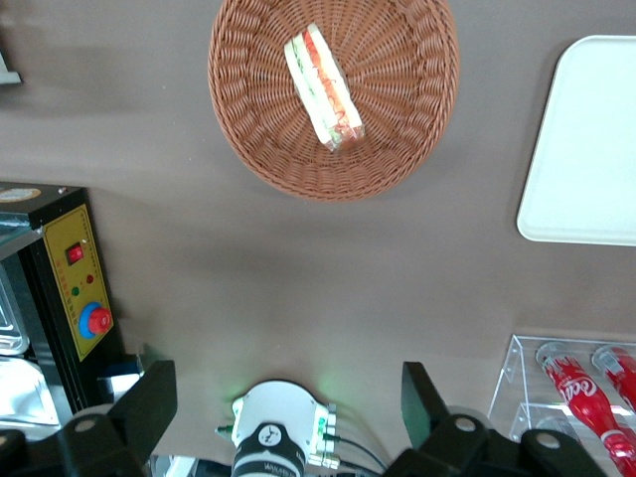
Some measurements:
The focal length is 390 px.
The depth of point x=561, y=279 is 23 in.
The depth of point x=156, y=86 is 20 in.
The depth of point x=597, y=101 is 19 in.
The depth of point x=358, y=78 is 19 in.
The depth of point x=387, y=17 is 18 in.
